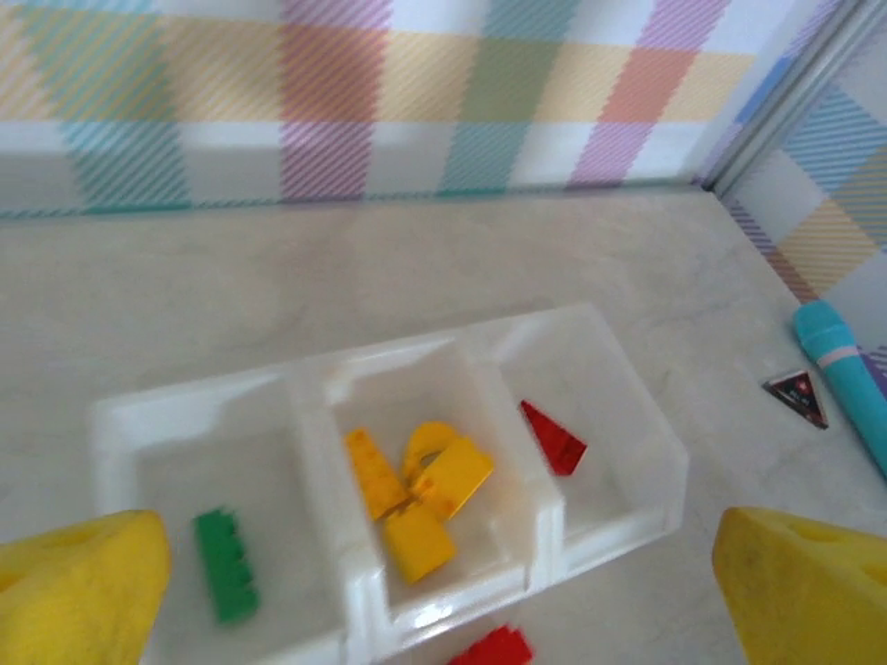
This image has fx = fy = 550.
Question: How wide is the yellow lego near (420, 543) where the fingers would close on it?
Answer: Around 3.7 centimeters.

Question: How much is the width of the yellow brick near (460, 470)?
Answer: Around 3.1 centimeters.

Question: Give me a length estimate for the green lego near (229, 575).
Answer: Around 6.6 centimeters.

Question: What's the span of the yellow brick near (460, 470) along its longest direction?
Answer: Around 4.8 centimeters.

